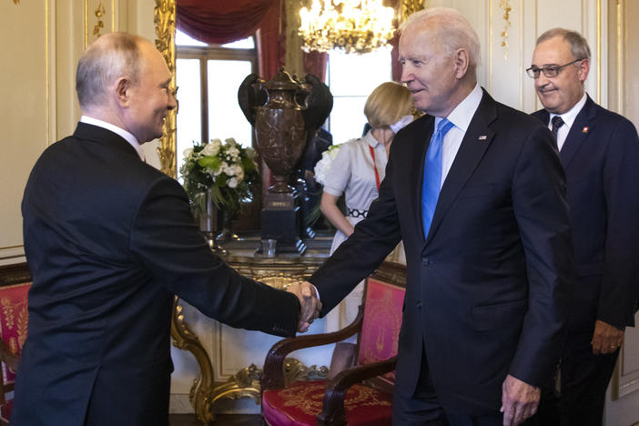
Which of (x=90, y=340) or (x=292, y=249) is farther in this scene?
(x=292, y=249)

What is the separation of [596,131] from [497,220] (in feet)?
3.71

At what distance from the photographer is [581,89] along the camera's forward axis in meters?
2.98

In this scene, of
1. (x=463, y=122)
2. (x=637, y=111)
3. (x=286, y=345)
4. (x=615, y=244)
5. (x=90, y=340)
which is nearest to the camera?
(x=90, y=340)

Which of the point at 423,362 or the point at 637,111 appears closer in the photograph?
the point at 423,362

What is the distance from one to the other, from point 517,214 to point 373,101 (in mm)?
2075

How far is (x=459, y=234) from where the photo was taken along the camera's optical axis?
2.02 m

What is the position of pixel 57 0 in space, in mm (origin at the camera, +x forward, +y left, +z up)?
(4051, 1509, 1226)

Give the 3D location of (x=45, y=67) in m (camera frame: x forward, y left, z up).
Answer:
(3.96, 1.54, 0.82)

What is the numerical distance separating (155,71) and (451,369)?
1.21m

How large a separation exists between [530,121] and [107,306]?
1.29 metres

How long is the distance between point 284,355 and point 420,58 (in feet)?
5.63

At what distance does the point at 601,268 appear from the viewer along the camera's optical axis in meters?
2.84

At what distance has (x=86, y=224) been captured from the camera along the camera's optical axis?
1.79 meters

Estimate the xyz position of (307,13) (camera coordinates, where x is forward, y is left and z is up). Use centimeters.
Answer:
(447, 8, 127)

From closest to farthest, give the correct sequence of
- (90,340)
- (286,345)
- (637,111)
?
(90,340)
(286,345)
(637,111)

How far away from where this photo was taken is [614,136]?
9.32 ft

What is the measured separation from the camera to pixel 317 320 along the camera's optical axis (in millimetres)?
4562

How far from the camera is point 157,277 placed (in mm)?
1878

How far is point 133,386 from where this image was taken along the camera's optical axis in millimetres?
1856

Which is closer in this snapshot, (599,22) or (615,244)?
(615,244)

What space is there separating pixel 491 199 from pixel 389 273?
152cm

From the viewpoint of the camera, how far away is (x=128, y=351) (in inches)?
72.9
